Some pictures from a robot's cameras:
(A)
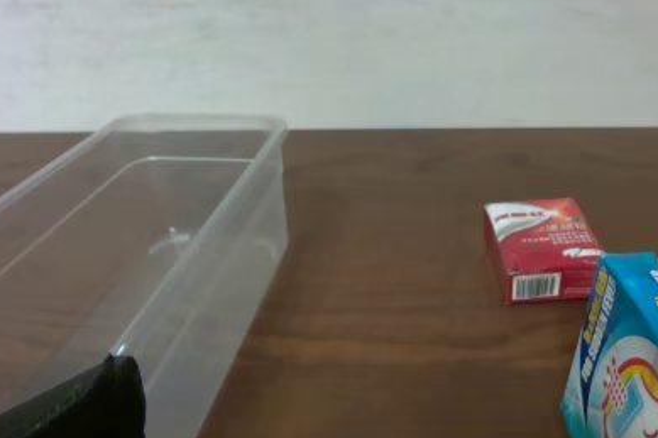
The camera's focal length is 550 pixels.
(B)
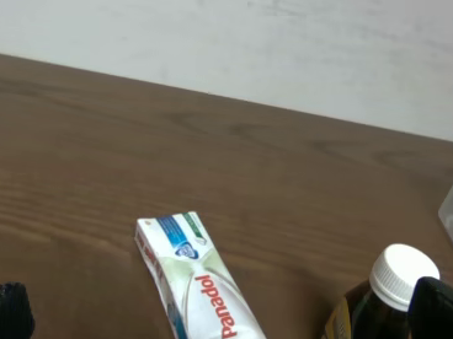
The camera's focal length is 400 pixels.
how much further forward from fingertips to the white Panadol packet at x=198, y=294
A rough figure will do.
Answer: About 127 mm.
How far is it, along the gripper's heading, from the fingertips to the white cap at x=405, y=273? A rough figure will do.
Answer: About 87 mm.
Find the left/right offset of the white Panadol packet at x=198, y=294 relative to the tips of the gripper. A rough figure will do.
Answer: Left by 8 mm.
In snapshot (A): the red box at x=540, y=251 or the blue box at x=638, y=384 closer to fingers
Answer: The blue box.
